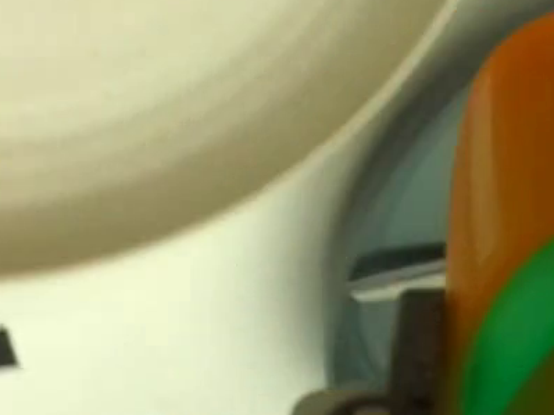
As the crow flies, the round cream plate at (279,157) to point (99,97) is 53 millimeters.
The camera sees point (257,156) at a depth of 312 millimeters.
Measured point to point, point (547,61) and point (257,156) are 147 millimeters apart.
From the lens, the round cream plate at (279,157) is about 311 millimeters away.
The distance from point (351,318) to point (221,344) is 49 millimeters.
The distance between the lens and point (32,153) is 298 millimeters.
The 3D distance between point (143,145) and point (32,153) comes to 30 millimeters.
